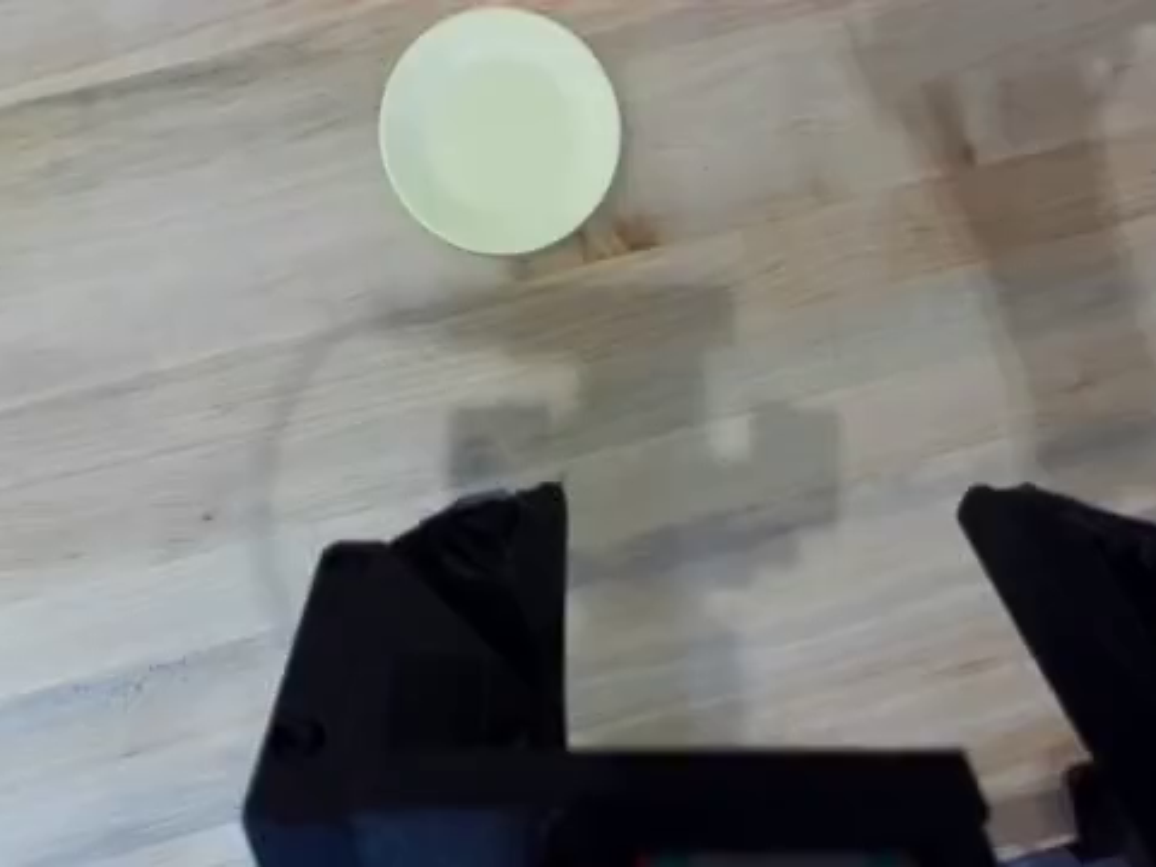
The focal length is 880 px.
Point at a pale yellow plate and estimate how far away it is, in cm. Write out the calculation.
Location: (502, 126)
Opposite edges: (379, 133), (622, 133)
Size in the image = 622 - 379 = 243 px
Real size ≈ 11.7 cm
Depth = focal length × real size / size in the image = 880 × 11.7 / 243 = 42.4 cm
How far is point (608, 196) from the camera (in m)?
0.43
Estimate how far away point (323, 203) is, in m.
0.42
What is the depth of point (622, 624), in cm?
45.0
